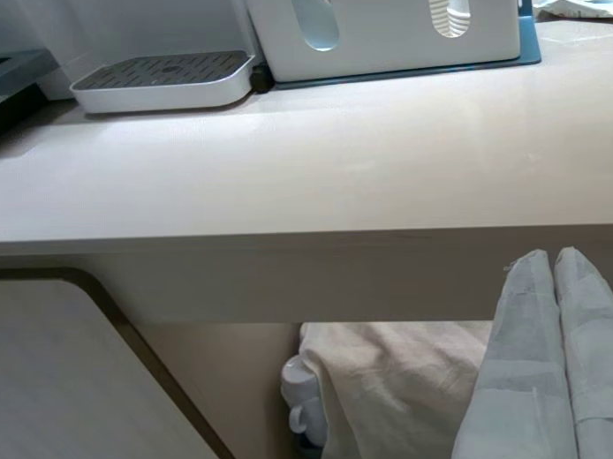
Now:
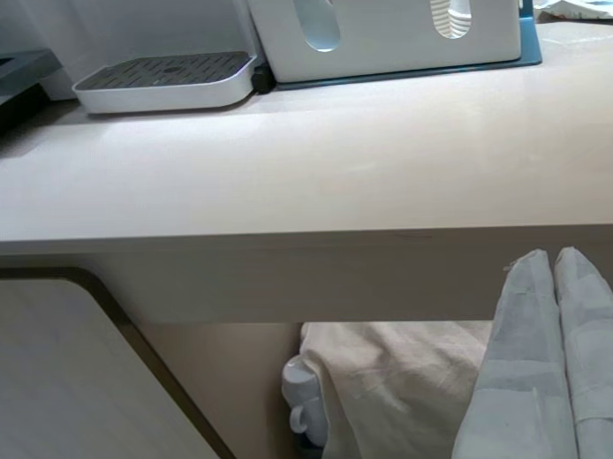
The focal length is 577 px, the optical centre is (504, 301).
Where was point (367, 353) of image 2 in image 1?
[366, 353]
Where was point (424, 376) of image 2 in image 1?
[423, 376]
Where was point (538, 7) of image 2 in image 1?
[537, 6]
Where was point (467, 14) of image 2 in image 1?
[466, 13]
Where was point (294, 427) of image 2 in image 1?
[293, 427]
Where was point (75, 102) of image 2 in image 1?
[73, 102]
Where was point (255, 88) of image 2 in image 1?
[254, 88]
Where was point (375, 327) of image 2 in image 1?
[375, 326]
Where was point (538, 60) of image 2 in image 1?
[537, 59]
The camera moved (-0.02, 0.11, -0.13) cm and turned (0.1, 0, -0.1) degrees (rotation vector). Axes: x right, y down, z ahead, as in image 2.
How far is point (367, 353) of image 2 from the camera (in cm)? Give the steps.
Match in image 1: (366, 353)
Lens distortion: small
With the camera's turn undone = (366, 353) rotated by (-0.1, 0, 0.1) degrees = (366, 354)
Shift in x = 366 - 367 = -1 px, too small to triangulate
Depth ≈ 76.3 cm
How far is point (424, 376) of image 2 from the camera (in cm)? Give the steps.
Match in image 1: (423, 376)
Lens distortion: small
With the camera's turn undone = (423, 376) rotated by (-0.1, 0, 0.1) degrees = (423, 377)
Shift in x = 423 - 424 = -1 px, too small to triangulate
Depth ≈ 75.3 cm
